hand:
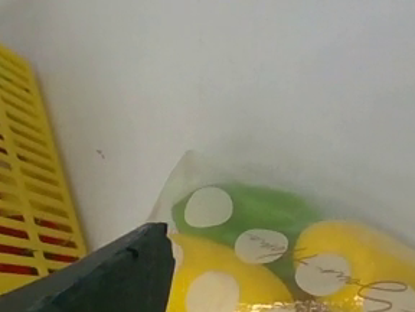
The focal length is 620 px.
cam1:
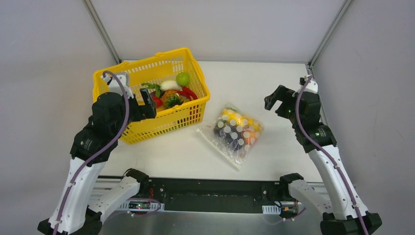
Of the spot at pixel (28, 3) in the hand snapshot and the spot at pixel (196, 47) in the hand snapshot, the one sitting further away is the spot at pixel (28, 3) in the hand snapshot.
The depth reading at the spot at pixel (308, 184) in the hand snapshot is 43.8 centimetres.
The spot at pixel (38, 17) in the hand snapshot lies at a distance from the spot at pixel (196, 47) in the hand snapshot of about 20.6 centimetres.
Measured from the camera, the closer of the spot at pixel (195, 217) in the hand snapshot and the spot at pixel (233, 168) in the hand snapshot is the spot at pixel (195, 217) in the hand snapshot.
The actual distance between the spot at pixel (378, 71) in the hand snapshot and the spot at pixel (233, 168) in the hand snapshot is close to 13.0 centimetres.
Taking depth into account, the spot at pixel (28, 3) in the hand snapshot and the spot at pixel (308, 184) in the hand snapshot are 38.5 centimetres apart.
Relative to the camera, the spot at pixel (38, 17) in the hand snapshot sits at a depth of 66.4 centimetres.
